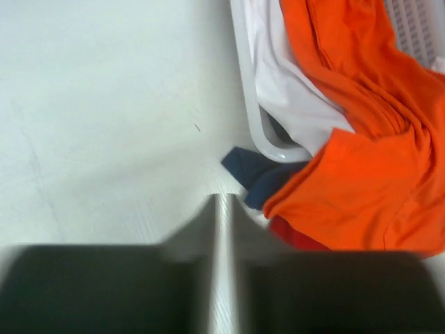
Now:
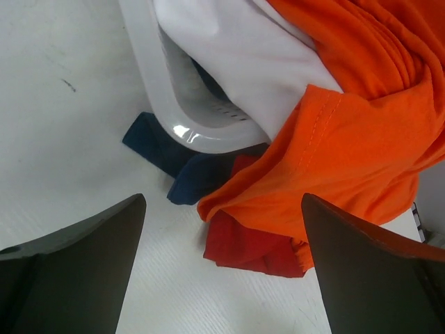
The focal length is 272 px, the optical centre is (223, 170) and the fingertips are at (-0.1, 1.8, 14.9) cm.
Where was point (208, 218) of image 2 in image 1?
[270, 215]
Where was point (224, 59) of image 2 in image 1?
[289, 116]
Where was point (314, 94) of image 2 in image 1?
[337, 132]
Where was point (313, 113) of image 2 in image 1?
[336, 143]
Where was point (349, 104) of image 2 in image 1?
[357, 139]
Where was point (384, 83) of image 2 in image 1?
[382, 131]
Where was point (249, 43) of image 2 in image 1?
[305, 109]
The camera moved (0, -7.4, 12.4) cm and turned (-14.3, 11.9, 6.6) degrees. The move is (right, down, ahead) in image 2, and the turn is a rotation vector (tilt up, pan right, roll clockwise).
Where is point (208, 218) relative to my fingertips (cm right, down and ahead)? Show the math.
Match in image 1: (270, 215)
Lens distortion: small
With the camera's turn undone = (270, 215) rotated by (14.3, -11.9, -6.6) degrees = (214, 144)
Disparity in y = 144 - 218 = -74 px
Pixels from centre = 144 - 170 = -26 px
Depth = (focal length * move down - pixels from centre * move ahead) / disparity = (272 * (-7.4) - (-26) * 12.4) / (-74) = (-2012.8 - (-322.4)) / (-74) = -1690.4 / (-74) = 22.8 cm
Right of the camera = (x - centre x) * depth / focal length = (208 - 223) * 22.8 / 272 = -1.3 cm
Down from the camera = (y - centre y) * depth / focal length = (218 - 170) * 22.8 / 272 = 4.0 cm
From the fingertips = (right, down, depth) - fingertips = (-1.3, 4.0, 22.8) - (-0.1, 1.8, 14.9) = (-1.2, 2.2, 7.9) cm
Between the fingers? no
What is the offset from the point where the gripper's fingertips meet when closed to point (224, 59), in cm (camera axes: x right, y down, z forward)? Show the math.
Match in image 1: (289, 116)
Lens distortion: small
With the camera's turn undone = (289, 116) rotated by (14.3, -11.9, -6.6) degrees = (223, 38)
Disparity in y = 38 - 59 = -21 px
Pixels from centre = 38 - 170 = -132 px
Depth = (focal length * move down - pixels from centre * move ahead) / disparity = (272 * (-7.4) - (-132) * 12.4) / (-21) = (-2012.8 - (-1636.8)) / (-21) = -376 / (-21) = 17.9 cm
Right of the camera = (x - centre x) * depth / focal length = (224 - 223) * 17.9 / 272 = 0.1 cm
Down from the camera = (y - centre y) * depth / focal length = (59 - 170) * 17.9 / 272 = -7.3 cm
From the fingertips = (right, down, depth) - fingertips = (0.1, -7.3, 17.9) - (-0.1, 1.8, 14.9) = (0.2, -9.1, 3.0) cm
Between the fingers? no
